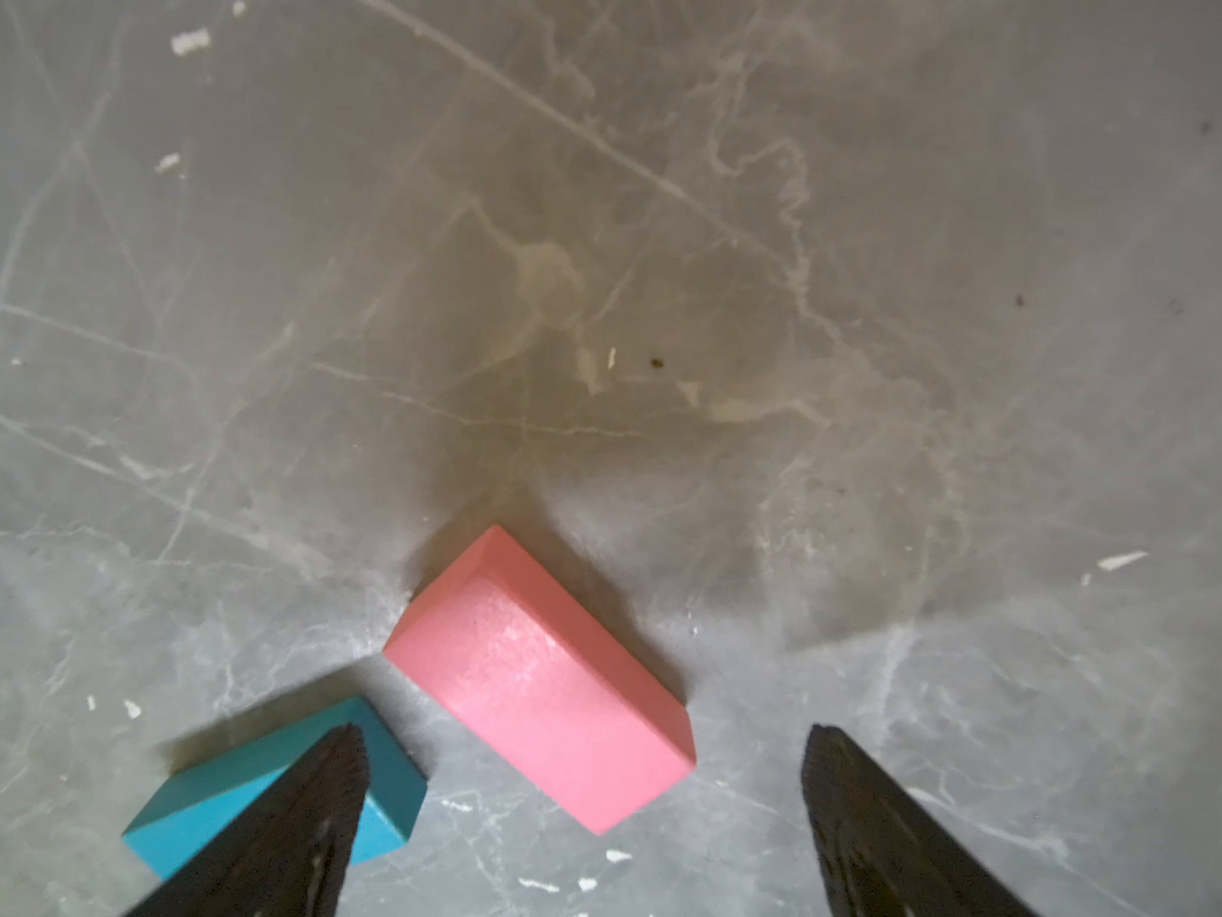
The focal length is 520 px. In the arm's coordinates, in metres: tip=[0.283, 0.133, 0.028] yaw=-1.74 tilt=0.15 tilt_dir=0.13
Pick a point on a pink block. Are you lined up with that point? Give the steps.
Pink block: pixel (494, 641)
Going straight down, the gripper lands at: (577, 731)
Error right in the image: about -0.015 m
Error up in the image: about 0.019 m
Image right, in the arm's axes = (cos(yaw), sin(yaw)) = (cos(-1.74), sin(-1.74)) = (-0.168, -0.986)
Image up, in the arm's axes = (-sin(yaw), cos(yaw)) = (0.986, -0.168)
Move = error right * image right + error up * image up = -0.015 * (-0.168, -0.986) + 0.019 * (0.986, -0.168) = (0.021, 0.012) m
Goal = tip + move = (0.283, 0.133) + (0.021, 0.012) = (0.304, 0.145) m
Length of the move = sqrt(0.021^2 + 0.012^2) = 0.024 m
Lined up (within 0.02 m)? 0.024 >= 0.02, so no
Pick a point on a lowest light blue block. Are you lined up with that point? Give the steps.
Lowest light blue block: pixel (198, 800)
Going straight down, the gripper lands at: (577, 731)
Error right in the image: about -0.081 m
Error up in the image: about -0.023 m
Image right, in the arm's axes = (cos(yaw), sin(yaw)) = (cos(-1.74), sin(-1.74)) = (-0.168, -0.986)
Image up, in the arm's axes = (-sin(yaw), cos(yaw)) = (0.986, -0.168)
Move = error right * image right + error up * image up = -0.081 * (-0.168, -0.986) + (-0.023) * (0.986, -0.168) = (-0.009, 0.084) m
Goal = tip + move = (0.283, 0.133) + (-0.009, 0.084) = (0.274, 0.217) m
Length of the move = sqrt((-0.009)^2 + 0.084^2) = 0.084 m
Lined up (within 0.02 m)? 0.084 >= 0.02, so no
